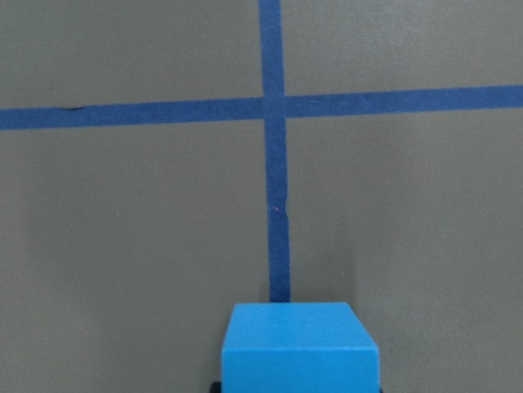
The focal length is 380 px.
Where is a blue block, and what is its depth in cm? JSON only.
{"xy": [282, 347], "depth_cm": 12.2}
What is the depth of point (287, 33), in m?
0.17
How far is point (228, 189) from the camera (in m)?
0.18
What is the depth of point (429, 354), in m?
0.18
